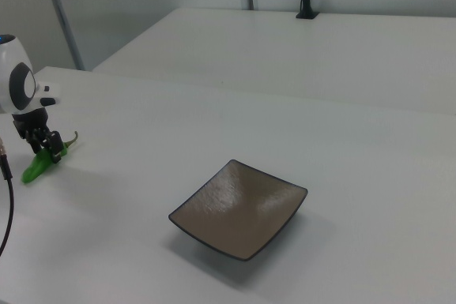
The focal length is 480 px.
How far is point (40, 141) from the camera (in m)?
1.190
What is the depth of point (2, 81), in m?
0.977
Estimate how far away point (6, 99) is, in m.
0.981
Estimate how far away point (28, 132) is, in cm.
119.6
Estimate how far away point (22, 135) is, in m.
1.243
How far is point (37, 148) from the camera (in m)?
1.275
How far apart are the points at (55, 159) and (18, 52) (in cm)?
31.3
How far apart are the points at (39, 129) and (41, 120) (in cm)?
2.6
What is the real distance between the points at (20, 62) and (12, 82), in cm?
7.8
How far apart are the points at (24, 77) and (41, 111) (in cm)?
16.4
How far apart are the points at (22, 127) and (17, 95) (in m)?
0.187
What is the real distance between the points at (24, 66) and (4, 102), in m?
0.099
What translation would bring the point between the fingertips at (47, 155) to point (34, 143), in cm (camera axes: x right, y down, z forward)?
-3.3, -3.1, -0.1
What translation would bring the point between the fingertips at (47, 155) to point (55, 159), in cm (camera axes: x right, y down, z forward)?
3.5, 1.0, -3.0
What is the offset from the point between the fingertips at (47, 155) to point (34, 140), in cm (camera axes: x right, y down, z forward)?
-3.1, -4.0, -0.4
